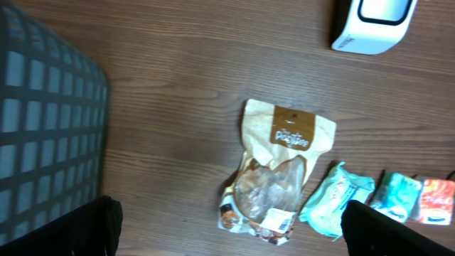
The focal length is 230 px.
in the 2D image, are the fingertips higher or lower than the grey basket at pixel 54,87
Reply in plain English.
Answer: In the 2D image, the fingertips appear lower than the grey basket at pixel 54,87.
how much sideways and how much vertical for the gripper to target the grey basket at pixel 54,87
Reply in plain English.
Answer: 6.7 in to the left and 0.4 in up.
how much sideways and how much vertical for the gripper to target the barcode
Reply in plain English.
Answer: 3.7 in to the right and 8.9 in down.
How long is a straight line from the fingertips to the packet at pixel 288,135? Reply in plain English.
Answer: approx 10.7 in
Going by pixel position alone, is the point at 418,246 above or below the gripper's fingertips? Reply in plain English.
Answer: In the camera image, the point at 418,246 is below the gripper's fingertips.
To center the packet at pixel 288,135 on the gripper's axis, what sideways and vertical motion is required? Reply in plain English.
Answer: It's 3.6 in to the right and 3.6 in down in the gripper's frame.
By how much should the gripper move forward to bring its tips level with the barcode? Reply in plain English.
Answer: Looks like 7.8 in.
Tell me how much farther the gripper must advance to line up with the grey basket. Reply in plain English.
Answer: The grey basket is 5.8 in ahead.
